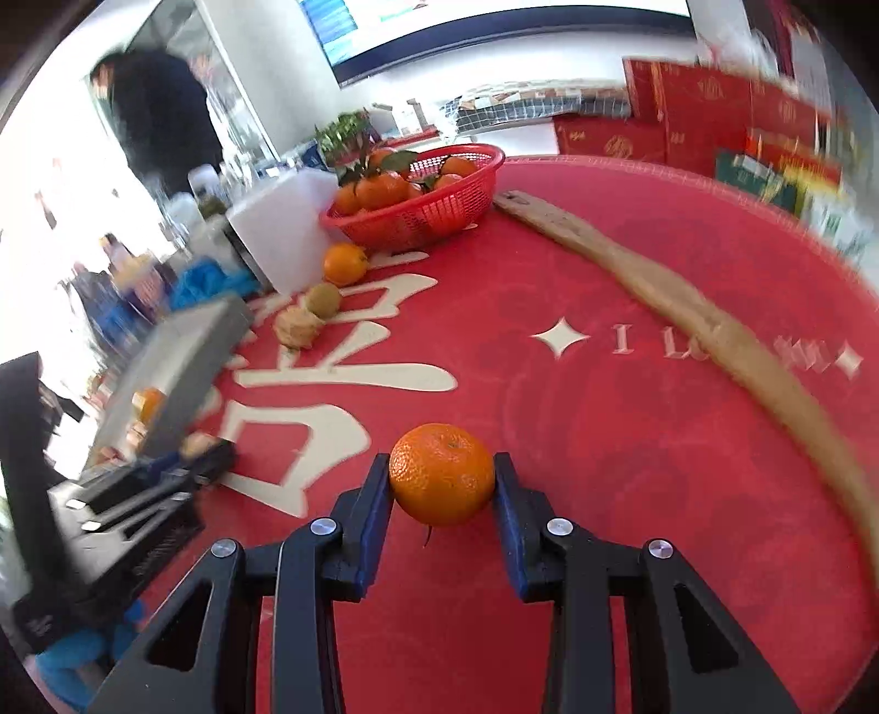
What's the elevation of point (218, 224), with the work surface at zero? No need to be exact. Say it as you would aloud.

nine centimetres

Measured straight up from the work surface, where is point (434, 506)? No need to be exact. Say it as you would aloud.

three centimetres

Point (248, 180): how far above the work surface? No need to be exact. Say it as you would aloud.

eleven centimetres

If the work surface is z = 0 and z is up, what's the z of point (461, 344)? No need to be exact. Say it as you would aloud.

zero centimetres

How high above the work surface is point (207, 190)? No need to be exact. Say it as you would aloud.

thirteen centimetres

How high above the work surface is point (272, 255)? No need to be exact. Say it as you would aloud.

four centimetres

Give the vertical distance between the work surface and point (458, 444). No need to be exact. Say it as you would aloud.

three centimetres

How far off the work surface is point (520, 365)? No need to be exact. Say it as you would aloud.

zero centimetres

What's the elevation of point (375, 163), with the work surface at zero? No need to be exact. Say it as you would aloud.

seven centimetres

